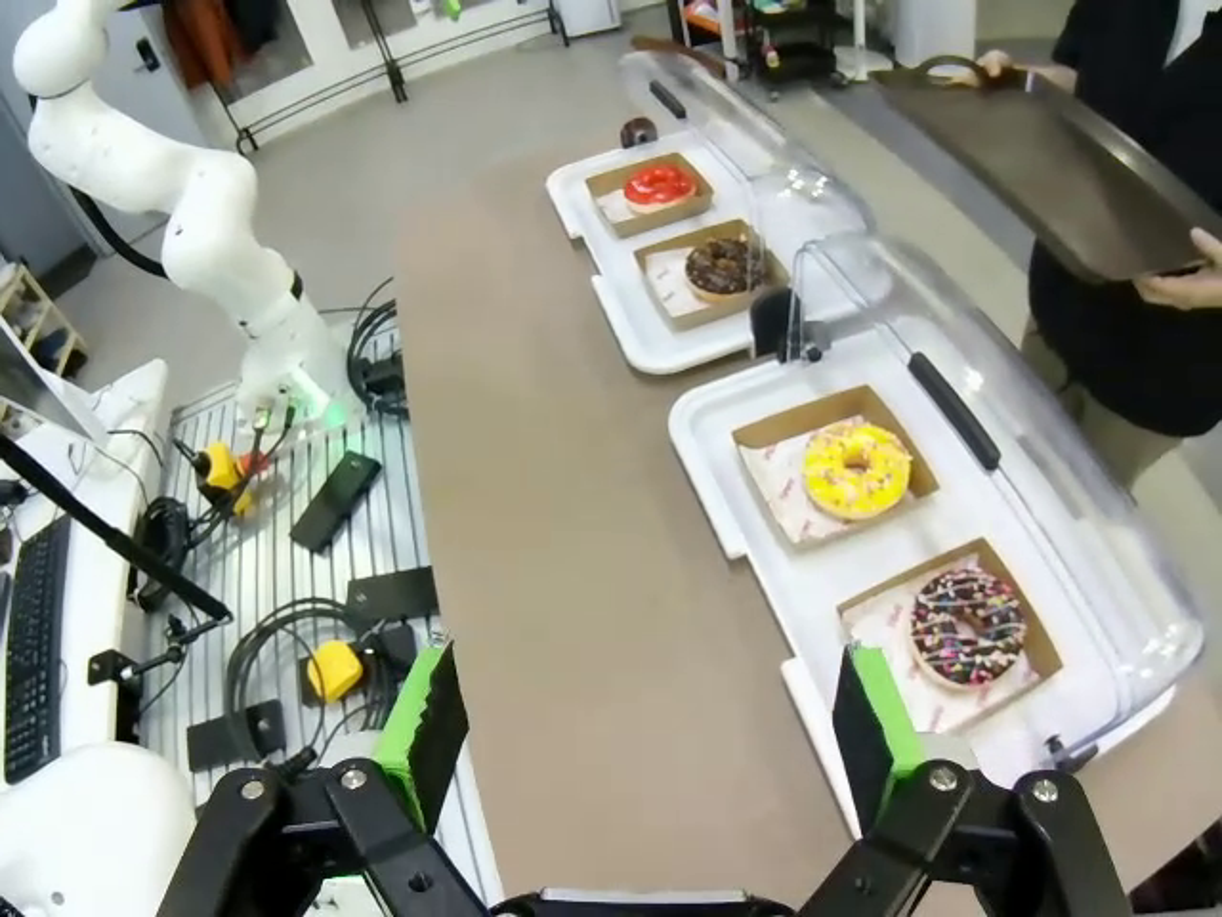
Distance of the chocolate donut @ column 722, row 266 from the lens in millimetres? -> Roughly 753 mm.
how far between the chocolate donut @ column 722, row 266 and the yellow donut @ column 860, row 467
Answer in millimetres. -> Close to 295 mm.
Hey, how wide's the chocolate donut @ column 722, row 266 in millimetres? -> I'd put it at 82 mm.
